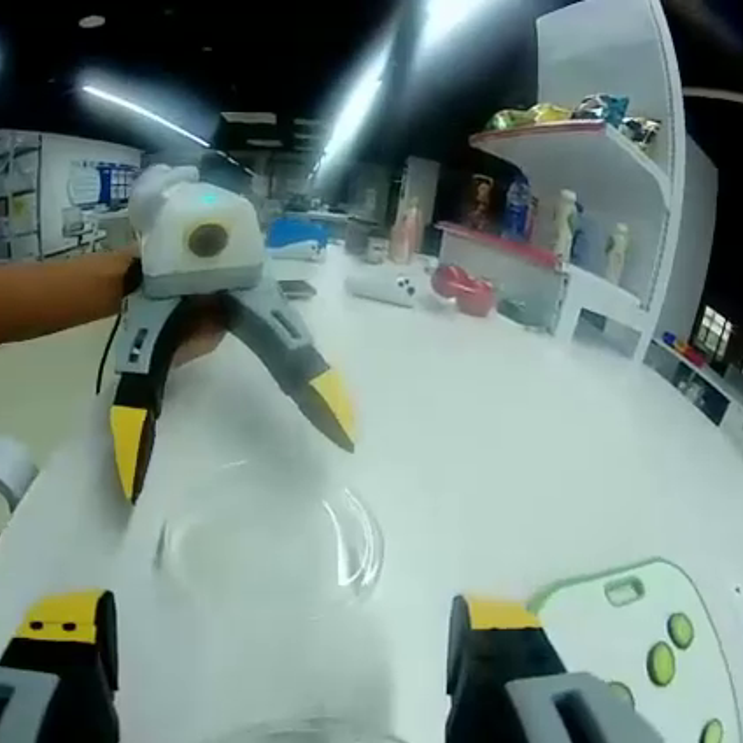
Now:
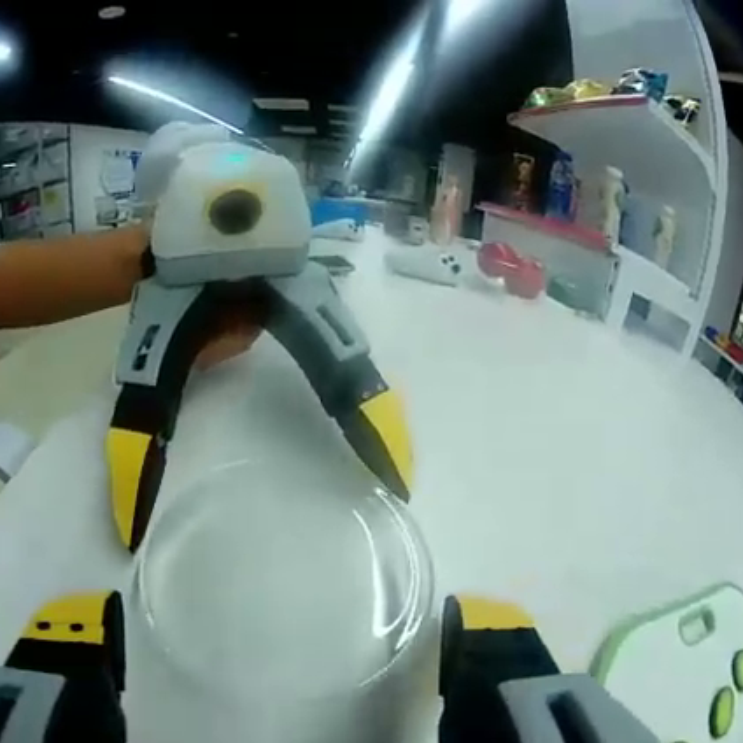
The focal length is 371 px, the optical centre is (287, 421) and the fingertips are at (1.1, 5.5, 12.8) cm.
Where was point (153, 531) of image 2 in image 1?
[150, 501]
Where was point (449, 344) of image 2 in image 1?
[400, 362]
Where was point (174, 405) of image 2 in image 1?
[160, 391]
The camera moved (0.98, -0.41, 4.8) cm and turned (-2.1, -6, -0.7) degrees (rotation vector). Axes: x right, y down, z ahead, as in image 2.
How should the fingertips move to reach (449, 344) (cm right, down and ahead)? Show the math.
In image 1: (400, 362)
Lens distortion: too large to triangulate
Depth by eye ≈ 31.6 cm
Right of the camera ≈ 15.1 cm
Down from the camera ≈ -7.1 cm
From the fingertips = (right, down, depth) - fingertips = (15.1, -7.1, 31.6) - (1.1, 5.5, 12.8) = (14.0, -12.6, 18.8) cm
If I closed now, would that point be between the fingertips? no
